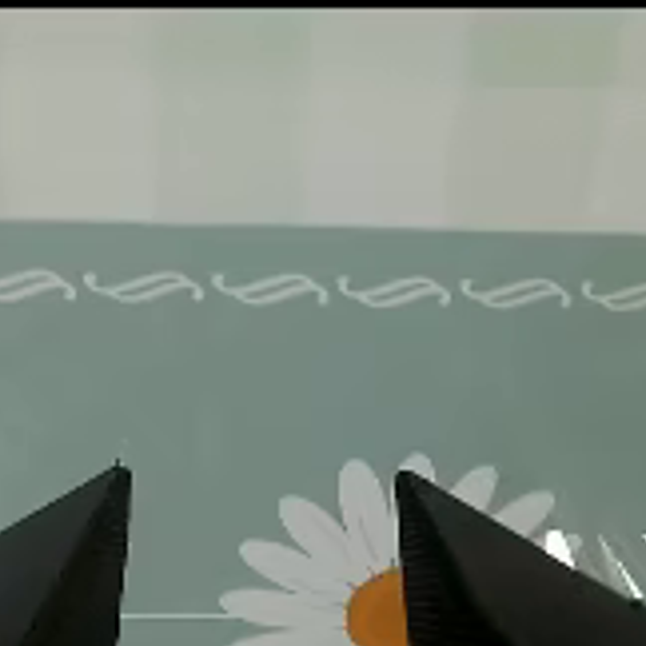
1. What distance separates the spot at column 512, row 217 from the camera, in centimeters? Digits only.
27.2
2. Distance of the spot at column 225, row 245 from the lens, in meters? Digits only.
0.268
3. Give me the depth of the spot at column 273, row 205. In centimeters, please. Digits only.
26.5
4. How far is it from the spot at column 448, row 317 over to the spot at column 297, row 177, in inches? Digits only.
2.4
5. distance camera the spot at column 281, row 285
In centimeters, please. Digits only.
27.3
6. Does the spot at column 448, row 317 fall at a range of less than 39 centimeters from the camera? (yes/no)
yes
